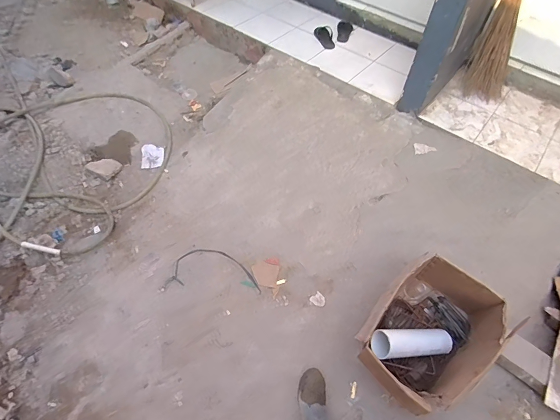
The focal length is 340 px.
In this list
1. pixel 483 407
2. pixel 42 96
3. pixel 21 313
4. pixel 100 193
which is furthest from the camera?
pixel 42 96

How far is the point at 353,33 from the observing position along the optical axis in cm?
218.5

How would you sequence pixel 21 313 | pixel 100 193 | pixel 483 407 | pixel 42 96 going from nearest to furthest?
pixel 483 407 → pixel 21 313 → pixel 100 193 → pixel 42 96

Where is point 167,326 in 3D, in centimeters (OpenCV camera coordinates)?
(-46.9, 48.9, 144.6)

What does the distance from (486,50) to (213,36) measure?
1766 mm

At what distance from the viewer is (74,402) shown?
1278mm

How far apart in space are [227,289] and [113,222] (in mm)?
699

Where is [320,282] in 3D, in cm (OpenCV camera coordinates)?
(18.2, 32.2, 147.8)

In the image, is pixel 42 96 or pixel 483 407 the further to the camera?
pixel 42 96

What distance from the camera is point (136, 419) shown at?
125.4cm

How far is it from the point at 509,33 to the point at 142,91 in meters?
2.133

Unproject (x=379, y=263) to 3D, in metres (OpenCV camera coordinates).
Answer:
(0.470, 0.249, 1.551)

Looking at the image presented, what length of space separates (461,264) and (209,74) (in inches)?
76.12

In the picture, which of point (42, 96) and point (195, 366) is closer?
point (195, 366)

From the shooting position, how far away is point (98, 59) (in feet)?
7.765

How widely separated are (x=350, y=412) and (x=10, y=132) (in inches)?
87.46

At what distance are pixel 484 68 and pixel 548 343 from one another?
1.443 meters

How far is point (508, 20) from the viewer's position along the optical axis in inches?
62.76

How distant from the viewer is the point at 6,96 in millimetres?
2068

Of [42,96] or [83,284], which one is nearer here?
[83,284]

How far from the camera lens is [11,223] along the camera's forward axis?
5.530 ft

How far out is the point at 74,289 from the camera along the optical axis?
1528mm

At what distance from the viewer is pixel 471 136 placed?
1660 mm
